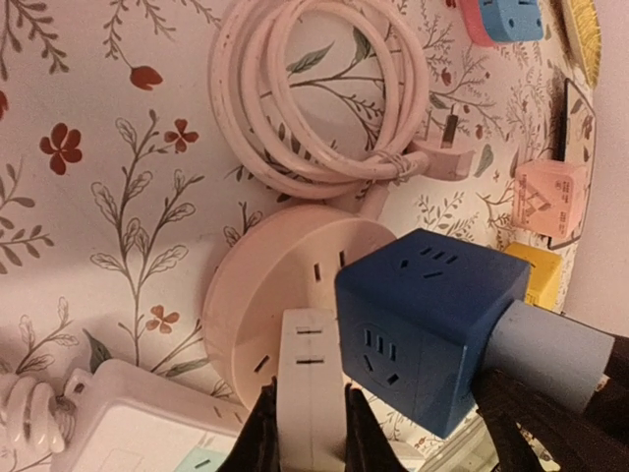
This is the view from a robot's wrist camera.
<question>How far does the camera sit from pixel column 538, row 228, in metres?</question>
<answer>Around 0.262 m</answer>
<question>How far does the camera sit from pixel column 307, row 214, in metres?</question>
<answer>Around 0.134 m</answer>
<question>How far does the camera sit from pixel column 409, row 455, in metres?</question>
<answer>Around 0.246 m</answer>
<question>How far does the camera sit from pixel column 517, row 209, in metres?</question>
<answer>Around 0.276 m</answer>
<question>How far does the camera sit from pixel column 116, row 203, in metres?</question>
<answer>Around 0.109 m</answer>
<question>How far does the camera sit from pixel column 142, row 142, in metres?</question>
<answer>Around 0.109 m</answer>
